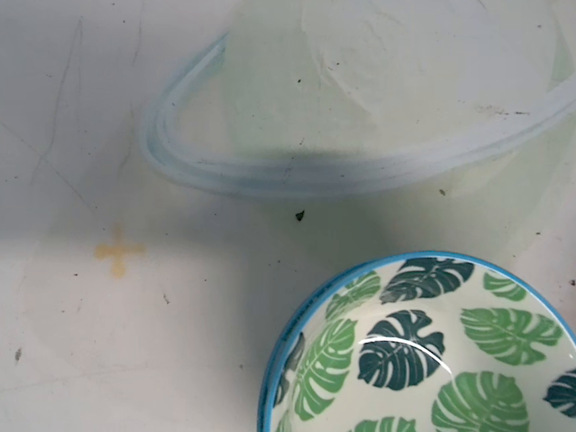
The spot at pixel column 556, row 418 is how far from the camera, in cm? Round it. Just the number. 19
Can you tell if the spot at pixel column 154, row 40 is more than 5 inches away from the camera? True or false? True
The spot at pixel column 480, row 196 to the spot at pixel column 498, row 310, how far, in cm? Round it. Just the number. 8
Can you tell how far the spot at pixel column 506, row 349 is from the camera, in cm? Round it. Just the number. 20
